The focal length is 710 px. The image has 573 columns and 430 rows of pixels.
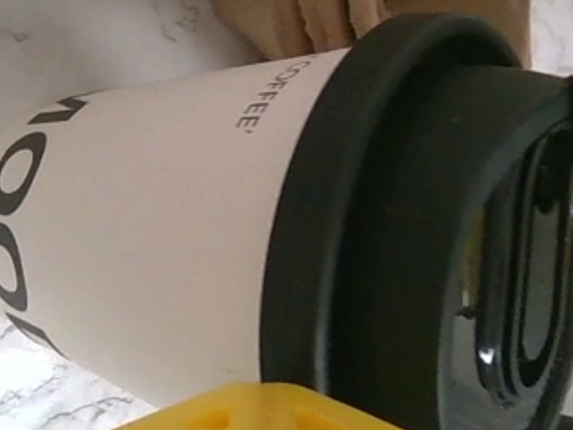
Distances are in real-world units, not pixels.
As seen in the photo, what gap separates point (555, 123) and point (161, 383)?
74 mm

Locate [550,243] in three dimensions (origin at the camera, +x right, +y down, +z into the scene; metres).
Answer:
(0.047, 0.005, 0.127)

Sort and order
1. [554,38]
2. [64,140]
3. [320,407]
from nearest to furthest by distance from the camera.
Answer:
[320,407] → [64,140] → [554,38]

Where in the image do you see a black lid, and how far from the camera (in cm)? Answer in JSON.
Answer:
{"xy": [440, 259], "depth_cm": 9.0}

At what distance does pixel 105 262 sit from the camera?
0.393 ft

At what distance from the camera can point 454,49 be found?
4.48 inches

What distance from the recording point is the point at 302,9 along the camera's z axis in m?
0.178

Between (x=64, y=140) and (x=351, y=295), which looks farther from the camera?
(x=64, y=140)

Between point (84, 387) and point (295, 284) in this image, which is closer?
point (295, 284)

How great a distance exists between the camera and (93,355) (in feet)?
0.433

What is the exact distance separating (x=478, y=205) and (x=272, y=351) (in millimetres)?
33

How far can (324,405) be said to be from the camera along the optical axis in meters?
0.084

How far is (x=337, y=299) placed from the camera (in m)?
0.094

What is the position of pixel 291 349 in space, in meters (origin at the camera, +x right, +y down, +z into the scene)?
(0.001, 0.017, 0.091)

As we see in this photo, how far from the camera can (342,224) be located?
0.299 feet

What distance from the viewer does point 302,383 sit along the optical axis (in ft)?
0.296

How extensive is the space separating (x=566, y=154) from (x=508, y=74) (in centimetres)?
2.2

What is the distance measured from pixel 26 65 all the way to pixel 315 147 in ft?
0.355
